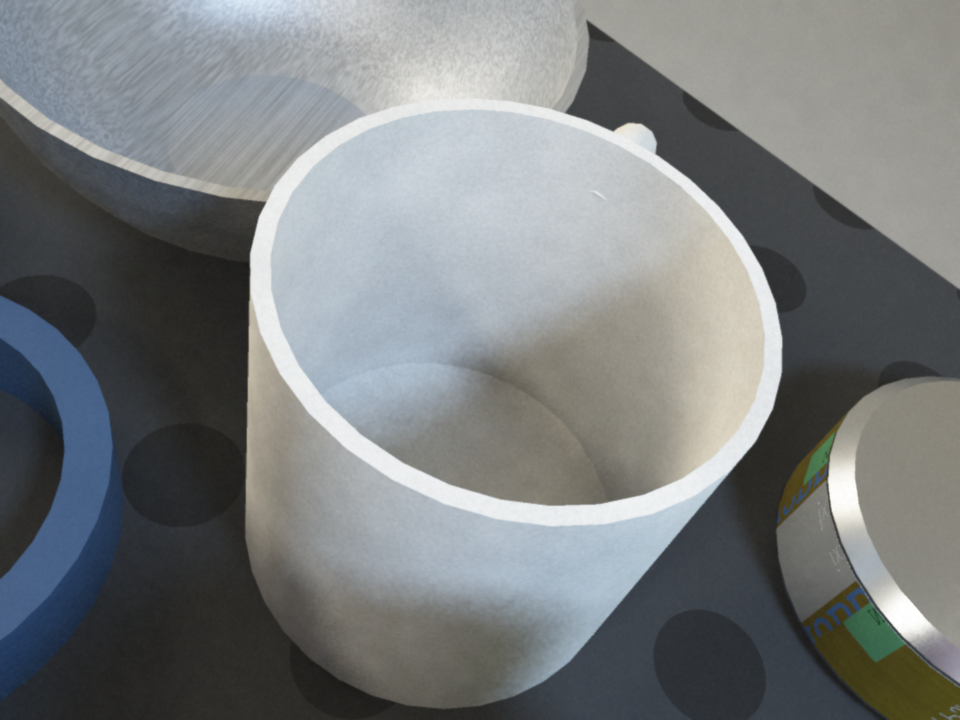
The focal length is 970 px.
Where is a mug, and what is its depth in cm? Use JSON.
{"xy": [490, 376], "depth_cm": 24.8}
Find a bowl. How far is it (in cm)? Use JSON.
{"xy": [251, 90], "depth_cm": 29.2}
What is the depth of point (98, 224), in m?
0.256
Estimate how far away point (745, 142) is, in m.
0.333
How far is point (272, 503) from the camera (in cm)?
16.9
